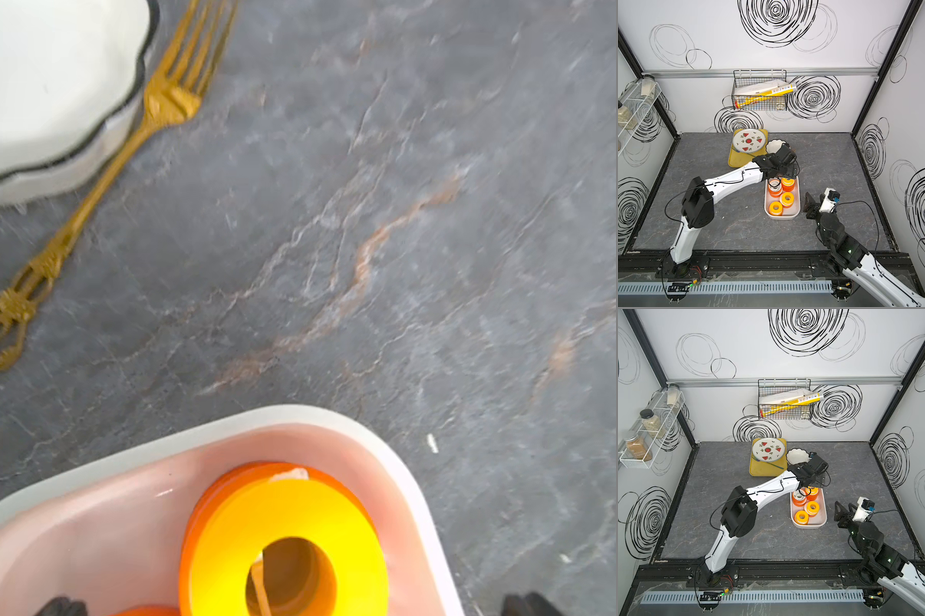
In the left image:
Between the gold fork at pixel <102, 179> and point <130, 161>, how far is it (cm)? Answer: About 1.8 cm apart.
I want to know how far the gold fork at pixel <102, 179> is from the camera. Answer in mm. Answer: Around 236 mm.
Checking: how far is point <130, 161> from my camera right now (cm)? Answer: Looks like 24.7 cm.
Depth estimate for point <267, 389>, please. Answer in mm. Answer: That's 237 mm.
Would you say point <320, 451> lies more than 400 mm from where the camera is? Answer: no
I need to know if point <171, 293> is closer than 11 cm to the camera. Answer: no
